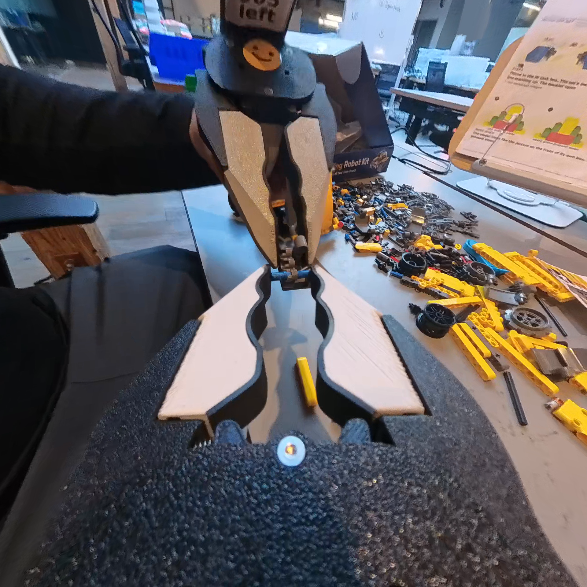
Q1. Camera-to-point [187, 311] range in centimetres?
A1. Around 34.8 centimetres.

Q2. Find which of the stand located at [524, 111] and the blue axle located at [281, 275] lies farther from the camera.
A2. The stand is the farther one.

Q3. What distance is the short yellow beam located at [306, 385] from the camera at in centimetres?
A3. Its depth is about 18.7 centimetres.

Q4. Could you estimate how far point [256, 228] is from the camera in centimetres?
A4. Looks like 14.8 centimetres.

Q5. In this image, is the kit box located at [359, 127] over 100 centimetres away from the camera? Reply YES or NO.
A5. NO

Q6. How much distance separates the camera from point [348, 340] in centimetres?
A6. Roughly 8.5 centimetres.

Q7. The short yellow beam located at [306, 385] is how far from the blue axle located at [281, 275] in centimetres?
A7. My estimate is 9.2 centimetres.

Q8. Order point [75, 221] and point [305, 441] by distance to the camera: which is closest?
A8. Point [305, 441] is closer to the camera.

